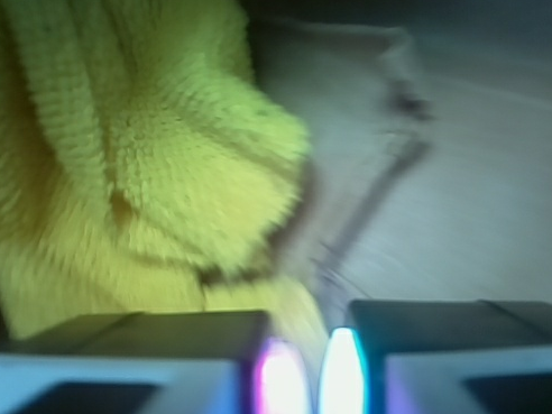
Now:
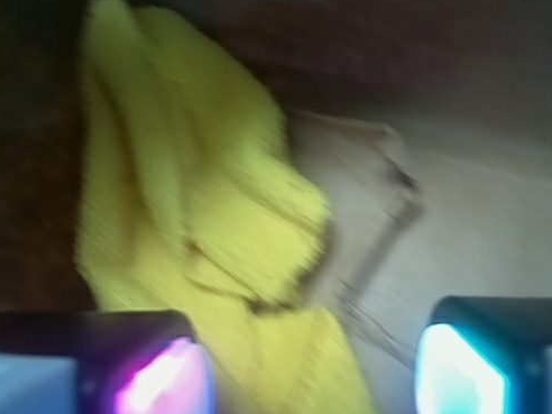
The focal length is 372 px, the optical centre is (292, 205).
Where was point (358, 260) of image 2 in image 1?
[344, 211]
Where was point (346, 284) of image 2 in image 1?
[326, 245]
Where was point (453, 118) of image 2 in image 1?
[475, 30]
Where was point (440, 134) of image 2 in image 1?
[457, 50]
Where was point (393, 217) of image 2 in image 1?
[394, 154]
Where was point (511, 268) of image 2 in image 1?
[544, 225]
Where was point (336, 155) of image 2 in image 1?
[320, 76]
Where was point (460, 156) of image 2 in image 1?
[482, 80]
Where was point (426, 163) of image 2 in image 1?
[438, 87]
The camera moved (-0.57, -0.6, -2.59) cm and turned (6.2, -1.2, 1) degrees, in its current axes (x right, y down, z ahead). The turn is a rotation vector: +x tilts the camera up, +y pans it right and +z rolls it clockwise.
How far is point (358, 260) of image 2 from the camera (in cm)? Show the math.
Same point in image 1: (344, 211)
Lens distortion: small
Without the rotation = (344, 211) rotated by (-6.2, 1.2, -1) degrees = (353, 251)
Disparity in y = 251 - 260 = -9 px, too small to triangulate
Estimated depth ≈ 10.7 cm
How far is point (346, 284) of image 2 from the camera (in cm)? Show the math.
Same point in image 1: (326, 245)
Lens distortion: small
Without the rotation = (326, 245) rotated by (-6.2, 1.2, -1) degrees = (336, 286)
Disparity in x = 336 - 346 = -10 px
Pixels from centre = 336 - 292 = 44 px
Depth = (focal length * move right - pixels from centre * move ahead) / disparity = (372 * (-0.57) - 44 * (-2.59)) / (-10) = (-212.04 - (-113.96)) / (-10) = -98.08 / (-10) = 9.8 cm
